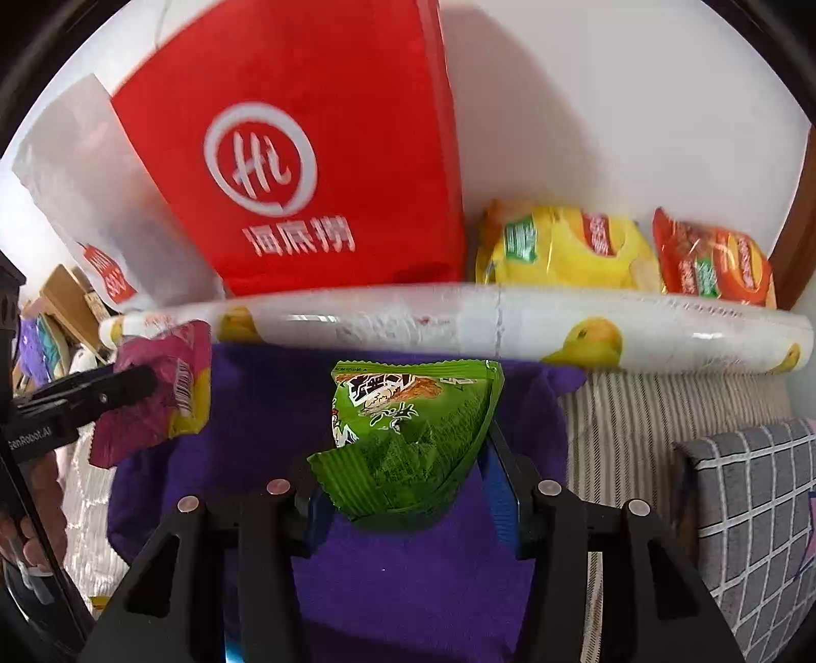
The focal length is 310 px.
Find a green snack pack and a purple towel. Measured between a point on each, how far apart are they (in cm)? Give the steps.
Green snack pack: at (409, 429), depth ≈ 8.5 cm
Purple towel: at (443, 592), depth ≈ 13.9 cm
Difference in the image plane ≈ 12.0 cm
Depth difference = 13.9 − 8.5 = 5.4 cm
Straight-line distance = √(difference in the image plane² + depth difference²) = √(12.0² + 5.4²) = 13.2 cm
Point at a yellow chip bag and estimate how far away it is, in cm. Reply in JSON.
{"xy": [531, 245], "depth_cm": 22.1}
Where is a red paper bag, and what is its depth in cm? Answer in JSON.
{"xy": [296, 134], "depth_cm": 13.5}
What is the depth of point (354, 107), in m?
0.122
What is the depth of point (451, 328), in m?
0.183
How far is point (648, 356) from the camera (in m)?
0.164
